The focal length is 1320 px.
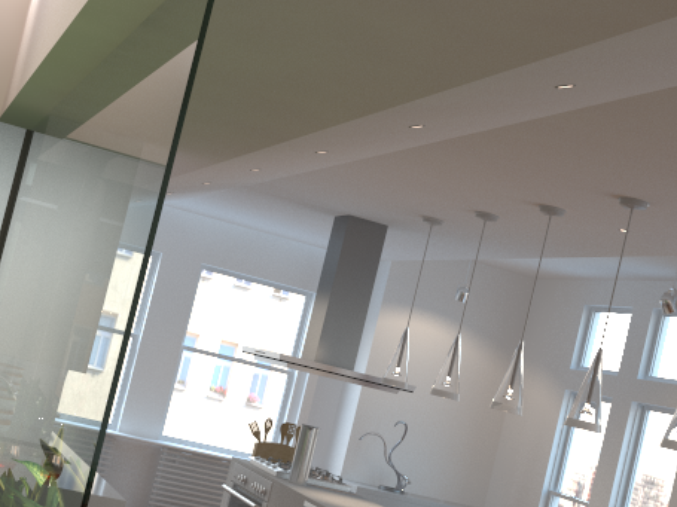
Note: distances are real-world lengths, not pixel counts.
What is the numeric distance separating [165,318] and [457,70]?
7.79 meters

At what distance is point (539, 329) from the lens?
10.8 meters

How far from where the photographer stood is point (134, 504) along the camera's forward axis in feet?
34.6

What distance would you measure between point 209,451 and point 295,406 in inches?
31.9

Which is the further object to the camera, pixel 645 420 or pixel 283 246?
pixel 283 246

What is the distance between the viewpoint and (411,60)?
310cm

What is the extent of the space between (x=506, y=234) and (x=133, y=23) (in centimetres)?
439

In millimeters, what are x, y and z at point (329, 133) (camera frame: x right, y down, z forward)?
(-30, -400, 4400)

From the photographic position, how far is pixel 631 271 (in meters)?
9.18

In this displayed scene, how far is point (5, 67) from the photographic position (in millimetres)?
5850

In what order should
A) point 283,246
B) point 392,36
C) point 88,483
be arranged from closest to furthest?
point 88,483 < point 392,36 < point 283,246

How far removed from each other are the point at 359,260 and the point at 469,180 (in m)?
2.38

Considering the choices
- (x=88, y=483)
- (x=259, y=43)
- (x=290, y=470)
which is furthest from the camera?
(x=290, y=470)

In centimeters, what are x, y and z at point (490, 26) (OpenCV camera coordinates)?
(31, -46, 267)

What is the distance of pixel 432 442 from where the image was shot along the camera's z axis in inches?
425

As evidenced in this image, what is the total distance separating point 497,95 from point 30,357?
1.52 m

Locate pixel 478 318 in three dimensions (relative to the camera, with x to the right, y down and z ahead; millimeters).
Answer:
(1162, 545, 10941)

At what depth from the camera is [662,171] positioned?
4.87m

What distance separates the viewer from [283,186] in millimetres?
7776

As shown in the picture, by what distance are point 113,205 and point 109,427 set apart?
25.6ft

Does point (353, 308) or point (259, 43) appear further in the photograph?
point (353, 308)

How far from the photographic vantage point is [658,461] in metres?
8.99

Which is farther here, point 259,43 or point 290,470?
point 290,470
